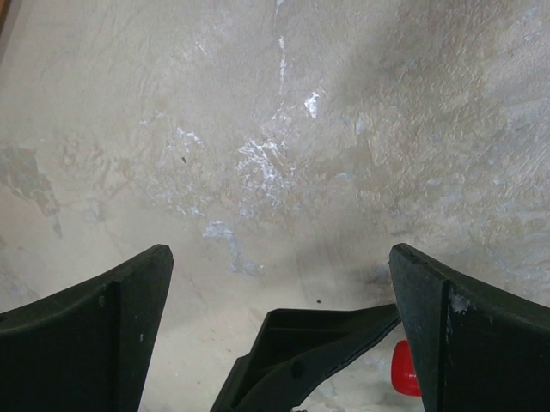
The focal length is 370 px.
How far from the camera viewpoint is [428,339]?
0.11 meters

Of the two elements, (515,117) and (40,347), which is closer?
(40,347)

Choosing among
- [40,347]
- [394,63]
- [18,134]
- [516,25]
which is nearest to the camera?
[40,347]

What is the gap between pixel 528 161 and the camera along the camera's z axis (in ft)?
0.53

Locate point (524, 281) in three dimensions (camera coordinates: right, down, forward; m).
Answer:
(0.135, 0.041, 0.195)

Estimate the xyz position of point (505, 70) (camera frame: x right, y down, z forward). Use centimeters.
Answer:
(9.3, -5.5, 14.7)

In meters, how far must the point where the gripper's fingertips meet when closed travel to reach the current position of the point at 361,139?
0.08

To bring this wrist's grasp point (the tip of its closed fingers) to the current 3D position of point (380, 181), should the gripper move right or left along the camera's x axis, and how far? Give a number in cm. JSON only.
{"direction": "right", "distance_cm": 5.5}

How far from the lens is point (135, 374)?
11.3 centimetres

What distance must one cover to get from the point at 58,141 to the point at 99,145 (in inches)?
1.97

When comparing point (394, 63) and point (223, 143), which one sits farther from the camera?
point (223, 143)

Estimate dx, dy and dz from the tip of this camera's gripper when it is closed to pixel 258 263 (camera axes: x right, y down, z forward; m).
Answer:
(-0.015, 0.027, 0.140)

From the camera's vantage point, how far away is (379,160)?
0.19m

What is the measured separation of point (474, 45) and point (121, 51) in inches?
7.72

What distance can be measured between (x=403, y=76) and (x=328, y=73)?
0.117 ft

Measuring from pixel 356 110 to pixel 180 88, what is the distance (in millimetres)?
109

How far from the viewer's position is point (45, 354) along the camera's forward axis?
7.1cm

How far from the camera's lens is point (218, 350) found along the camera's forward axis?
0.41 metres

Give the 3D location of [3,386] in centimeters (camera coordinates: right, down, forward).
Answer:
(-4.5, 3.0, 6.1)

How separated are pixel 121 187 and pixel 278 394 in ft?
0.72

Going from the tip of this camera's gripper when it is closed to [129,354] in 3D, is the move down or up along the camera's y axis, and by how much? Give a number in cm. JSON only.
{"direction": "down", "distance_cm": 2.6}

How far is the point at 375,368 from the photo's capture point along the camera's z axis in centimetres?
30.0

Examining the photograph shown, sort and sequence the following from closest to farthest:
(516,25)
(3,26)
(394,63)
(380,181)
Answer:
(516,25), (394,63), (380,181), (3,26)

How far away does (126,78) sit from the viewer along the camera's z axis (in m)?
0.24

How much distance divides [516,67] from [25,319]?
18.0cm

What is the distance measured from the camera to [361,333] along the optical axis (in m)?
0.20
